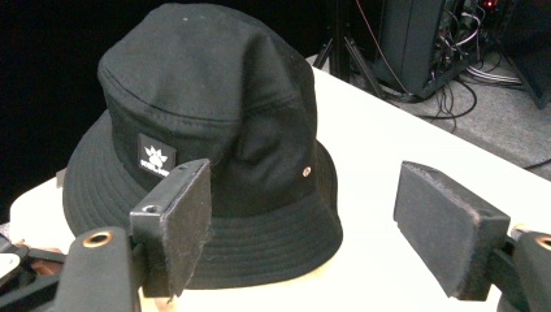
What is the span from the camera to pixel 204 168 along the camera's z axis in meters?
0.092

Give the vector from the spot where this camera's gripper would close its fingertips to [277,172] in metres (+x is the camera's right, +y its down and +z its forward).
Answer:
(-0.007, 0.003, 0.103)

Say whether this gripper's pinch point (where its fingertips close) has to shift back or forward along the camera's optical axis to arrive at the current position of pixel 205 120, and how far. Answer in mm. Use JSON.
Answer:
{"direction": "forward", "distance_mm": 64}

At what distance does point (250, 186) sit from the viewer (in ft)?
0.691

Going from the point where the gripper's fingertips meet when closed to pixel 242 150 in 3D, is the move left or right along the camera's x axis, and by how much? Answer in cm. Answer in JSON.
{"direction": "left", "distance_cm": 3.2}

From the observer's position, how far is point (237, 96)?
0.600 ft

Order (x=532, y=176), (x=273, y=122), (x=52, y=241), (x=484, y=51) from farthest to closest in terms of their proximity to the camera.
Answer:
(x=484, y=51) > (x=52, y=241) > (x=532, y=176) > (x=273, y=122)

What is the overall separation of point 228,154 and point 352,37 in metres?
1.441

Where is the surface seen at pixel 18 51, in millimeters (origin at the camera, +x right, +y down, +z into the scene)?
(-775, -320, 850)

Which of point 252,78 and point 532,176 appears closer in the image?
point 252,78

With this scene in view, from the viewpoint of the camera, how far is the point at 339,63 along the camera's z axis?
148.1cm

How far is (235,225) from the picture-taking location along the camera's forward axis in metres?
0.228

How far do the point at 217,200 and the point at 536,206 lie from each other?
1.134 feet

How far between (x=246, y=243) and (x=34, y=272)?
0.192 metres

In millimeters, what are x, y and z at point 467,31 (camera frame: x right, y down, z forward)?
(916, -595, 1329)

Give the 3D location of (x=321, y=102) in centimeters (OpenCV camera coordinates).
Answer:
(8.5, -9.9, 50.7)

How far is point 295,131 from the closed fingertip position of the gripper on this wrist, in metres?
0.104

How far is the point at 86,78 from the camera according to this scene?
0.996m

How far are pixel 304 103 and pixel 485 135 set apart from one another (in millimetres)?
1316

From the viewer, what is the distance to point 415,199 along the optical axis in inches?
3.47

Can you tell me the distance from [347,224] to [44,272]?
0.309 meters

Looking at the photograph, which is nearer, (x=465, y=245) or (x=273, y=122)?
(x=465, y=245)

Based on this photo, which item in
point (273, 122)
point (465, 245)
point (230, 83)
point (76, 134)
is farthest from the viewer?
point (76, 134)

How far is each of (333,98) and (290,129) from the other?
12.74 inches

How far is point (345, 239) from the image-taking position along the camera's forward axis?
328mm

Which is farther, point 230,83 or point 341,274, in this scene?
point 341,274

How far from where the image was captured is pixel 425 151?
388 millimetres
